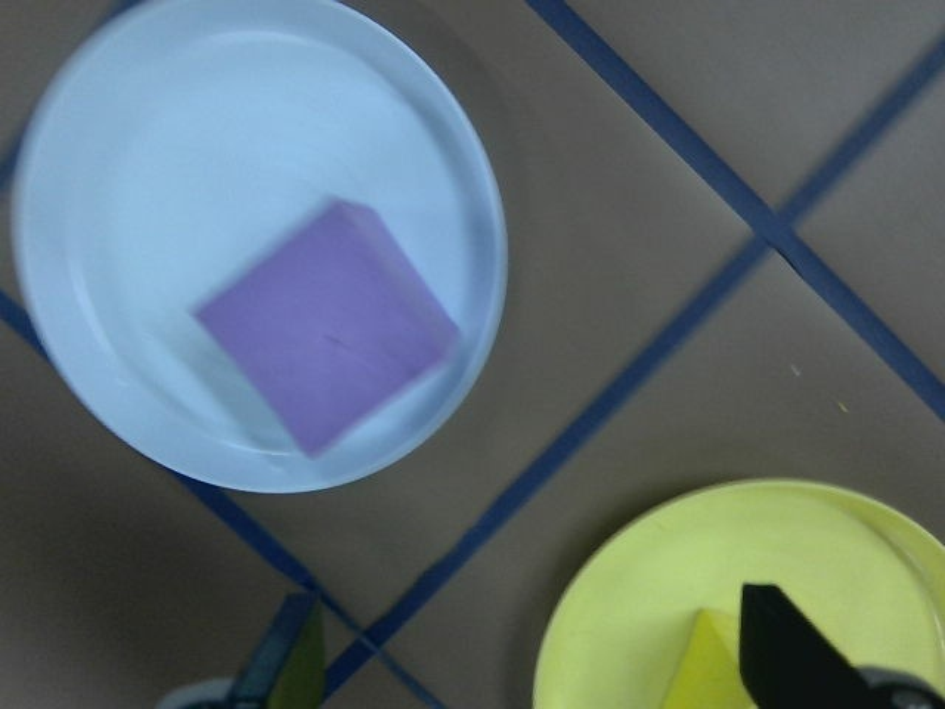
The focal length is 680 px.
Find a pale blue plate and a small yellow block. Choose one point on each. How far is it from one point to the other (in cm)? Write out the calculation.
Pale blue plate: pixel (135, 133), depth ≈ 27.1 cm
Small yellow block: pixel (706, 660), depth ≈ 27.9 cm
Difference in the image plane ≈ 31.4 cm
Depth difference = 27.9 - 27.1 = 0.8 cm
Straight-line distance = sqrt(difference in the image plane^2 + depth difference^2) = sqrt(31.4^2 + 0.8^2) = 31.4 cm
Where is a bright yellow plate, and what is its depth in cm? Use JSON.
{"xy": [672, 569], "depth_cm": 28.9}
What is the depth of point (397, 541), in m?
0.296
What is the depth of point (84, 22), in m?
0.272
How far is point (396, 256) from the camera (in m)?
0.275
